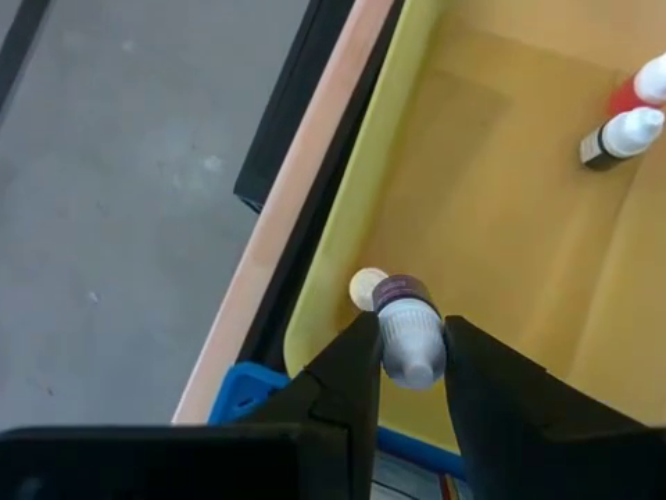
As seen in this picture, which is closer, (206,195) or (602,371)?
(602,371)

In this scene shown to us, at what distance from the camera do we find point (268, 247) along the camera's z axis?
0.728 ft

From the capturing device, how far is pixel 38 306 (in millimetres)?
1190

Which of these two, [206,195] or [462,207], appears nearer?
[462,207]

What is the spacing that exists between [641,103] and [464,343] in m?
0.162

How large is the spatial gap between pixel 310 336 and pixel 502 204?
0.113 m

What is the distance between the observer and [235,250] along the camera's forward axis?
1099 mm

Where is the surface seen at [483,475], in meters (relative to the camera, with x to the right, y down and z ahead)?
(0.026, 0.039, 0.075)

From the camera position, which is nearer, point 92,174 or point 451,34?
point 451,34

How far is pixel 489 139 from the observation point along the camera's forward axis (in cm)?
21.2

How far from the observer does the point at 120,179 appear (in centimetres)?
116.5

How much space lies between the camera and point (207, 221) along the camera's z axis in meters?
1.116

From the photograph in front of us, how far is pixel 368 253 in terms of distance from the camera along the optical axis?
0.216 metres

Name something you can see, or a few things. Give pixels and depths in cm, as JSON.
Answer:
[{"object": "tiny bottle", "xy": [407, 334], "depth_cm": 10.2}]

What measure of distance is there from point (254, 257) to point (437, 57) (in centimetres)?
13.3

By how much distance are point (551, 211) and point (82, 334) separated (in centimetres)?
122.2

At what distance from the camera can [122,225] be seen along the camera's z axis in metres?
1.157

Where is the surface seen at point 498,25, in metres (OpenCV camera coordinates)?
(0.082, -0.110, 0.215)
